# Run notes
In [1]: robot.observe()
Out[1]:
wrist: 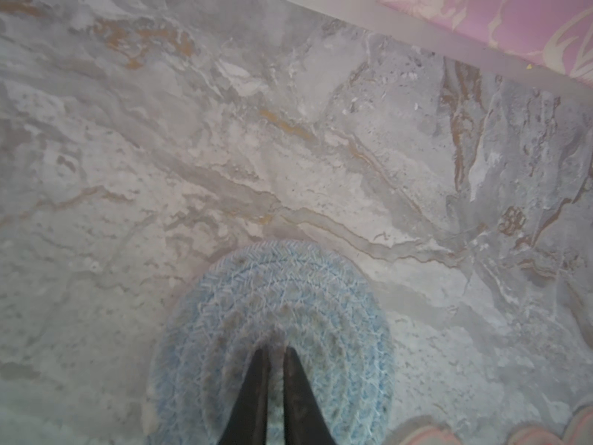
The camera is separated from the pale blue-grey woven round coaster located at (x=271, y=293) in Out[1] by 0.106 meters.
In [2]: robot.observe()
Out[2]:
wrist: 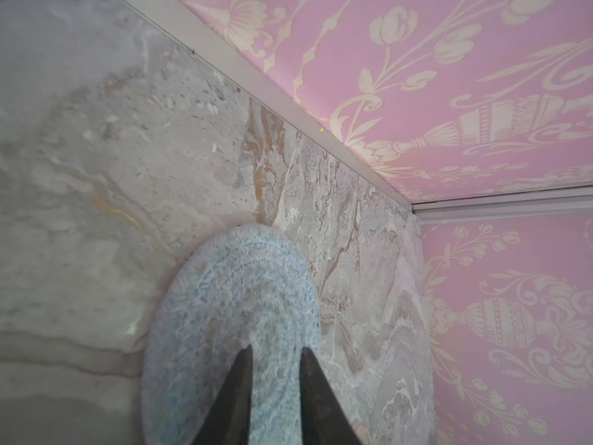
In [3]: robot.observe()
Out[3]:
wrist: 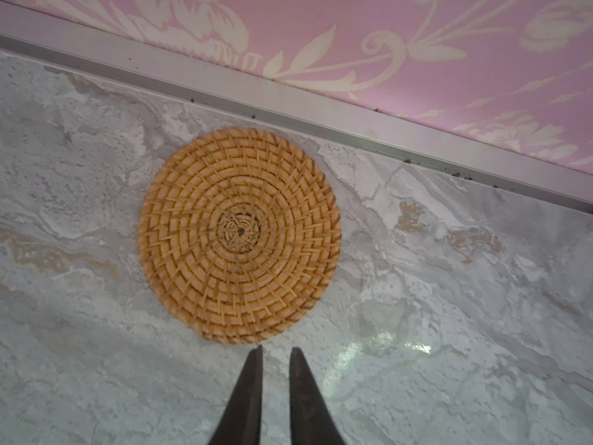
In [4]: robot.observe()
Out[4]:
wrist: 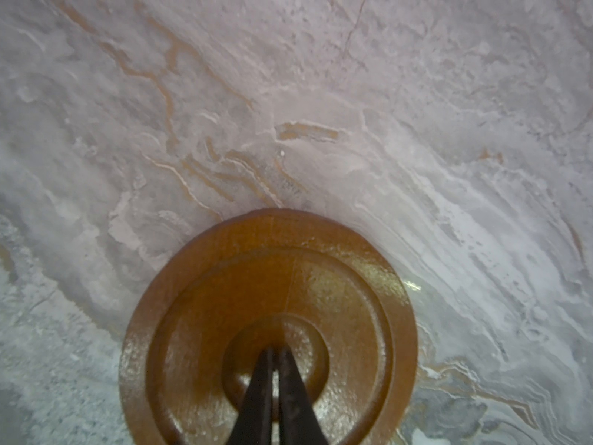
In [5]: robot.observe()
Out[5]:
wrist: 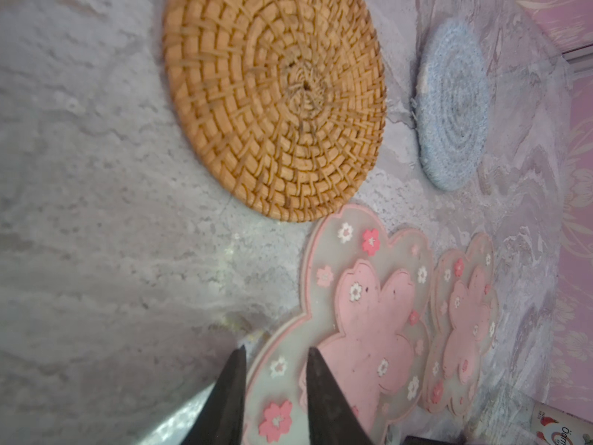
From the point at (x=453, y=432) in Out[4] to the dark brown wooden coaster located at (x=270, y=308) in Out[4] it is 0.110 meters.
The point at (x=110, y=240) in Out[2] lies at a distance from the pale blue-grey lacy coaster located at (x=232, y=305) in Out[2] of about 0.051 meters.
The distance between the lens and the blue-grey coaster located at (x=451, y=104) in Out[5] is 0.178 meters.
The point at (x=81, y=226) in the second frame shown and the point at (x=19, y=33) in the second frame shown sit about 0.049 meters from each other.
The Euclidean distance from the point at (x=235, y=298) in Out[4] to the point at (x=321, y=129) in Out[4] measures 0.066 meters.
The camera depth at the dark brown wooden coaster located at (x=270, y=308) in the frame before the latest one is 0.092 meters.
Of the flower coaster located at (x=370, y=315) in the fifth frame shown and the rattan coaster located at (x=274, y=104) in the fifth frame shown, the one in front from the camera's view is the rattan coaster.
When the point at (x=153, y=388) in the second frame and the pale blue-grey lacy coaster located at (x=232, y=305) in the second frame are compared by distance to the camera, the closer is the point at (x=153, y=388) in the second frame.
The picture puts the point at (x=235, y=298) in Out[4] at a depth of 0.088 meters.
